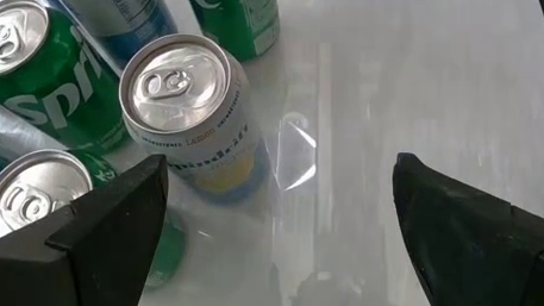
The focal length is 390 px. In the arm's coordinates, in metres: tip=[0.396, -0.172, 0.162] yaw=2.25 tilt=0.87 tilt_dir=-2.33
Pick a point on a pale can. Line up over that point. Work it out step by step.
Pale can: at (186, 111)
Going straight down, the gripper lands at: (301, 260)
Gap right in the picture: about -0.045 m
Gap up in the picture: about 0.049 m
Picture right, in the arm's axes = (cos(yaw), sin(yaw)) = (cos(2.25), sin(2.25)) = (-0.628, 0.778)
Picture up, in the arm's axes = (-sin(yaw), cos(yaw)) = (-0.778, -0.628)
Move = gap right * picture right + gap up * picture up = -0.045 * (-0.628, 0.778) + 0.049 * (-0.778, -0.628) = (-0.010, -0.066) m
Target = tip + move = (0.396, -0.172) + (-0.010, -0.066) = (0.386, -0.238) m
Distance to move = sqrt((-0.010)^2 + (-0.066)^2) = 0.067 m
Lined up to begin with (within 0.02 m)? 0.067 >= 0.02, so no
